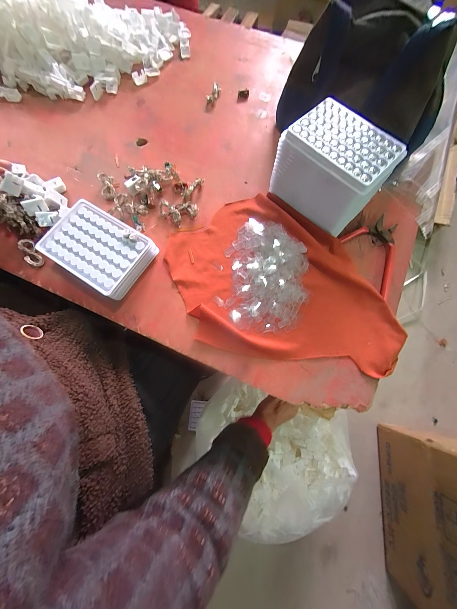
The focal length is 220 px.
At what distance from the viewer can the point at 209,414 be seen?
22.04 inches

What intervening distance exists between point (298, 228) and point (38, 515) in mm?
377

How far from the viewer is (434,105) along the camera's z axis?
30.7 cm

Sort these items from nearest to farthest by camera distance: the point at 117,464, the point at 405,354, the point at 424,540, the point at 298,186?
the point at 117,464
the point at 298,186
the point at 424,540
the point at 405,354

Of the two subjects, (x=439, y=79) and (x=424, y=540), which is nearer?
(x=439, y=79)

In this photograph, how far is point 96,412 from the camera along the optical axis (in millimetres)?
246

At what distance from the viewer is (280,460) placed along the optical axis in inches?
21.42

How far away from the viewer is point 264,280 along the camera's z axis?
310 millimetres

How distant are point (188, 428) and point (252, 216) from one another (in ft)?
2.285

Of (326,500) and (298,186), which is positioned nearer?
(298,186)

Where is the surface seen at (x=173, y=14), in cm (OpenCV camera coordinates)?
(-12.2, -64.1, 47.6)

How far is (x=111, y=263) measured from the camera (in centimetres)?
28.7

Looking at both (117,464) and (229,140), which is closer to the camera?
(117,464)

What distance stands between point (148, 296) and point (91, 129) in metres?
0.349

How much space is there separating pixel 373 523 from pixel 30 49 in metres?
1.386

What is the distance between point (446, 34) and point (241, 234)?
1.048 feet

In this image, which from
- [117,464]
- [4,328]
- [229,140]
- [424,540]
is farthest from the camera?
[424,540]

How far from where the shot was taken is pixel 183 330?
0.296 meters

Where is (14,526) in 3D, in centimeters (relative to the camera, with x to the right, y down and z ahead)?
(-10.6, 11.0, 10.6)

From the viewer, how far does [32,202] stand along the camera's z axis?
30.4 cm

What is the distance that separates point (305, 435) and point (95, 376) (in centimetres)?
50.0

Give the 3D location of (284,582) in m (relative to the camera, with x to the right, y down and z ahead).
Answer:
(0.164, 0.820, 0.636)

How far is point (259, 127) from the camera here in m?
0.408
